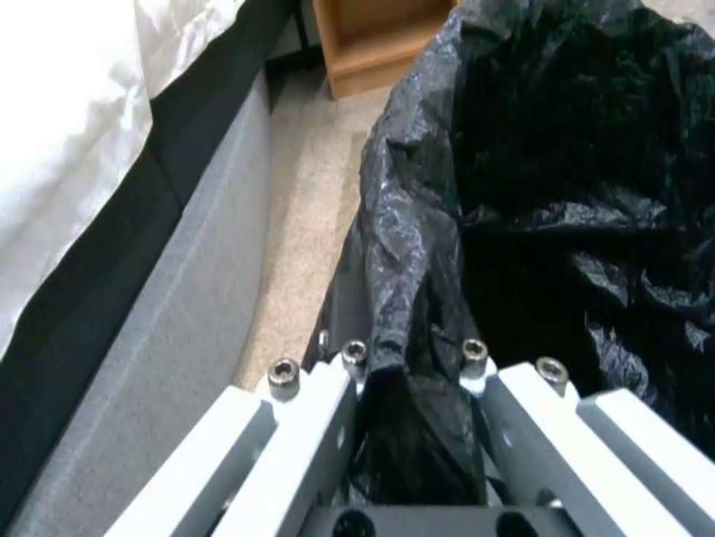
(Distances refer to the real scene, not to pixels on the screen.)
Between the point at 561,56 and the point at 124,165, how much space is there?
0.381 m

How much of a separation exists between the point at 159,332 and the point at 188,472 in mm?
400

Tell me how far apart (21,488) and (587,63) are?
442mm

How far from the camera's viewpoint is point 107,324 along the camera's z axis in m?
0.379

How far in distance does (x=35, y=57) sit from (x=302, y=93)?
1007mm

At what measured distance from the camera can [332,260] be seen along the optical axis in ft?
2.231

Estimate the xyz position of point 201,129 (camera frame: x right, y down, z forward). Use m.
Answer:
(-0.249, -0.167, 0.584)

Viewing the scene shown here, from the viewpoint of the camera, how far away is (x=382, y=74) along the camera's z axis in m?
1.074

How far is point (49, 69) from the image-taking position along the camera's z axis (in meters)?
0.270

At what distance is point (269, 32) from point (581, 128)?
0.920 m

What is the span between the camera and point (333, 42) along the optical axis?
1111mm

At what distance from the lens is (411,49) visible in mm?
1033

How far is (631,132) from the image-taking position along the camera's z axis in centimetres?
17.3

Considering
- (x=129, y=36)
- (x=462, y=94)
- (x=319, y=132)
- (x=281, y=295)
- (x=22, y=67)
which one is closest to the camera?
(x=462, y=94)

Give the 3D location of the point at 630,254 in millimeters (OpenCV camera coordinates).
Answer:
(142, -5, 187)

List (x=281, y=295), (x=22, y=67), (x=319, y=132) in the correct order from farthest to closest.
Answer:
(x=319, y=132) > (x=281, y=295) > (x=22, y=67)

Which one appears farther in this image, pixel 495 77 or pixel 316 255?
pixel 316 255

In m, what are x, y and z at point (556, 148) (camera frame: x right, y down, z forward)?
(0.100, -0.045, 0.181)

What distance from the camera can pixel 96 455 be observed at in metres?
0.339

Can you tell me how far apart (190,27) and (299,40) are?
3.094 feet

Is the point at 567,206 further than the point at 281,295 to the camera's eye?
No

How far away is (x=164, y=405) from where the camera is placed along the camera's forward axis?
1.389 feet

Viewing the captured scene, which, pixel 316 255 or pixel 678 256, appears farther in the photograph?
pixel 316 255
